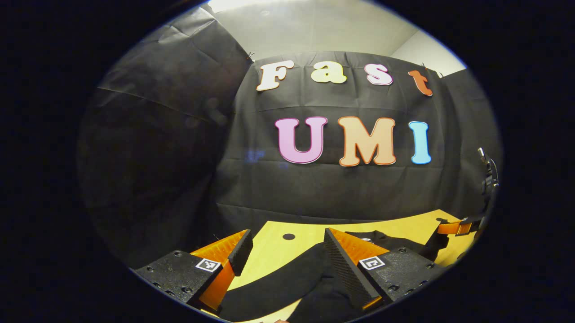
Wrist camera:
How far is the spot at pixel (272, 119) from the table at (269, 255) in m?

0.782 metres

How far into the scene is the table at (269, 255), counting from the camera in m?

0.367 metres

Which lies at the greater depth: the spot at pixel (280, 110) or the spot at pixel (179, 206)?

the spot at pixel (280, 110)

